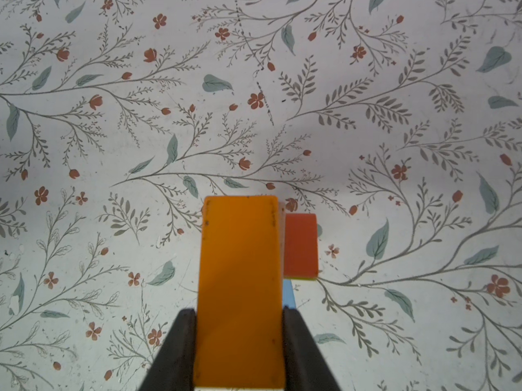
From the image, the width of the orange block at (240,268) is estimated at 2.8 centimetres.
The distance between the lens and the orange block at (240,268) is 9.3 centimetres.
